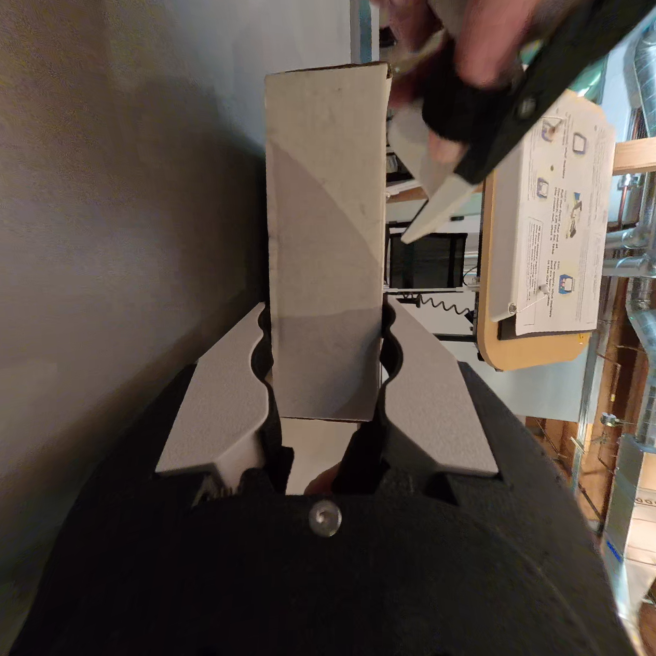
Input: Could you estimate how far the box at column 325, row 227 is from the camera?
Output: 0.120 m
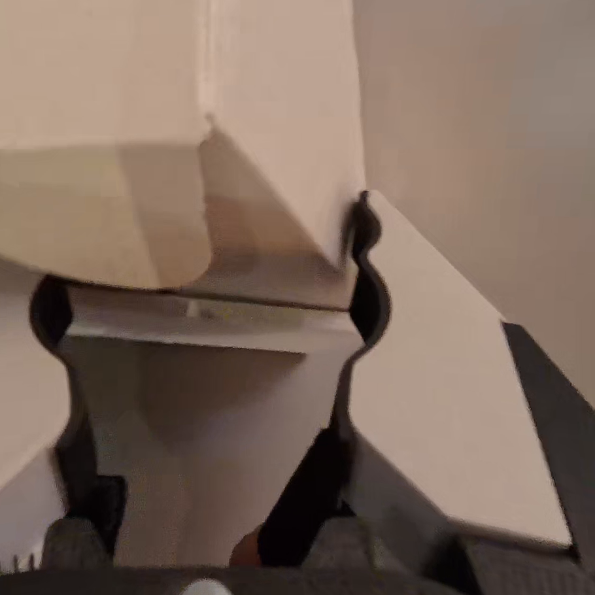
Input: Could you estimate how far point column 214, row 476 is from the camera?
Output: 0.185 m
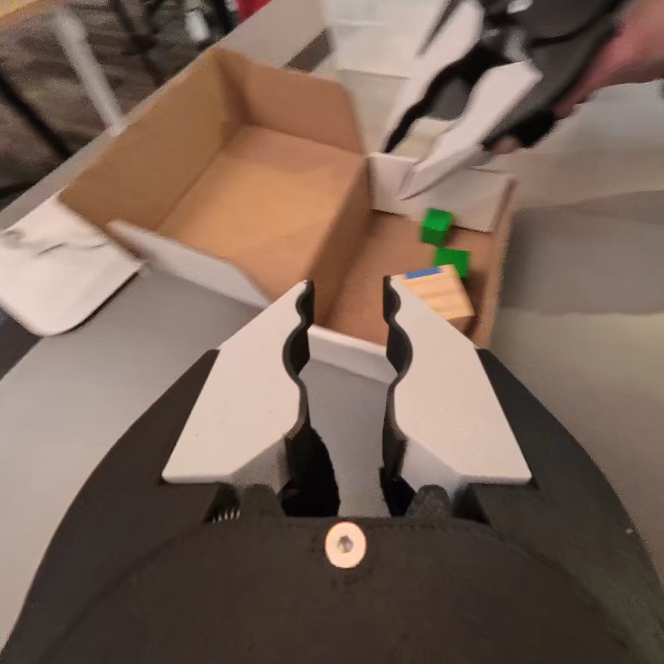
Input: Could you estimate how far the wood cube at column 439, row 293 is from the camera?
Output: 0.199 m
